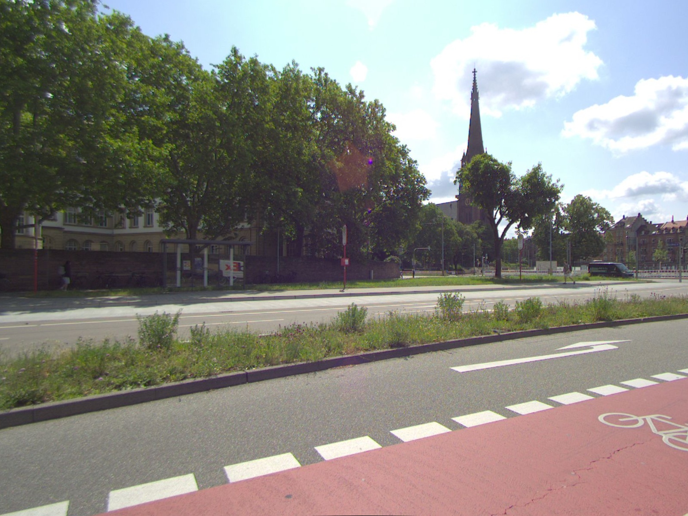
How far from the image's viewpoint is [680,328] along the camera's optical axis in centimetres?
909

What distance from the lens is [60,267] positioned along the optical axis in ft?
75.9

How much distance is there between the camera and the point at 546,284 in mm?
28622

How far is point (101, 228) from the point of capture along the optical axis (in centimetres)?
6331

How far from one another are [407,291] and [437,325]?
49.1ft

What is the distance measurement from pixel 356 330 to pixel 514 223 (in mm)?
33705

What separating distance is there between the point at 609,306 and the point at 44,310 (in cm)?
1792

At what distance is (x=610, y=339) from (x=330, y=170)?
32.3 meters

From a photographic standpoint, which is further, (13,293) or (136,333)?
(13,293)

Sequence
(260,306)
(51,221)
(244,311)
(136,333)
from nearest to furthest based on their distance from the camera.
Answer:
(136,333) → (244,311) → (260,306) → (51,221)

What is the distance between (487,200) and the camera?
121ft

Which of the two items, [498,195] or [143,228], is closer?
[498,195]

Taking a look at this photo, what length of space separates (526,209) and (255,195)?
22.5m

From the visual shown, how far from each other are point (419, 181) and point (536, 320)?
141 ft

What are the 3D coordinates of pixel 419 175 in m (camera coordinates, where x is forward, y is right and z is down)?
(49.10, 8.84, -9.22)

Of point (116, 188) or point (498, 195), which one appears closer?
point (116, 188)

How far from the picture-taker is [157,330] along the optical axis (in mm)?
6403

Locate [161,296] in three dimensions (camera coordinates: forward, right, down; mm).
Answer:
(18245, -7633, 1539)

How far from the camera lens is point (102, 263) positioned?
1053 inches

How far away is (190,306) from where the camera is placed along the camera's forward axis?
16.3 metres

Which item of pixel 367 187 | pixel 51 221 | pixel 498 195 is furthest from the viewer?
pixel 51 221

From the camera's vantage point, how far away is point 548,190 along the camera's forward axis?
35.8m

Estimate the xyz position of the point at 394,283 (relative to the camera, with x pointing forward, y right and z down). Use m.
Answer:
(26.31, 3.20, 1.54)
